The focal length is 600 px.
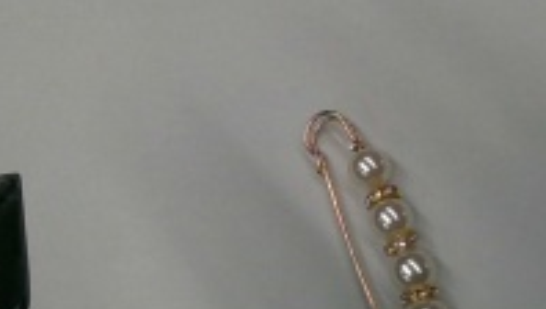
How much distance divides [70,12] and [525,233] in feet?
0.548

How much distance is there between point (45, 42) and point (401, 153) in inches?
5.18

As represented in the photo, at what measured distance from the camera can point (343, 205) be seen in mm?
168

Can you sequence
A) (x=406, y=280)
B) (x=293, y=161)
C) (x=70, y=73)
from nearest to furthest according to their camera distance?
(x=406, y=280) < (x=293, y=161) < (x=70, y=73)

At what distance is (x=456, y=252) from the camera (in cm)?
15.7

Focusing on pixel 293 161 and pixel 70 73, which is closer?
pixel 293 161

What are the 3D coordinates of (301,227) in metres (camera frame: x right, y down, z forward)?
(0.008, 0.020, 0.168)

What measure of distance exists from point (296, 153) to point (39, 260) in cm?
8.5

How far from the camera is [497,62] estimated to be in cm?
17.5

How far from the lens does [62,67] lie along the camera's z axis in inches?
8.12

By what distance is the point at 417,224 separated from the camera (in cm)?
16.2

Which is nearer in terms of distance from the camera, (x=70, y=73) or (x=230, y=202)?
(x=230, y=202)

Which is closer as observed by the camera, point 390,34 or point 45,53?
point 390,34

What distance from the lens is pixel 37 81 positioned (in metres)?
0.206

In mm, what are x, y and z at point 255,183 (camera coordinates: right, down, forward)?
(-5, 8, 175)

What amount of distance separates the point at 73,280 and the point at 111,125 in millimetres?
50

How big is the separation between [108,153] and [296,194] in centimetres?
6.3

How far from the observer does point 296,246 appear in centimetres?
16.6

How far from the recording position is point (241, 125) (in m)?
0.184

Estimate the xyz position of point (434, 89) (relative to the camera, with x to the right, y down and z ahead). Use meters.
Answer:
(0.047, -0.019, 0.176)

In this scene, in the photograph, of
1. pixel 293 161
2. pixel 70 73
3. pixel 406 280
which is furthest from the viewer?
pixel 70 73

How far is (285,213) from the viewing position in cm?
17.0

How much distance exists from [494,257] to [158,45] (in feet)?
0.406
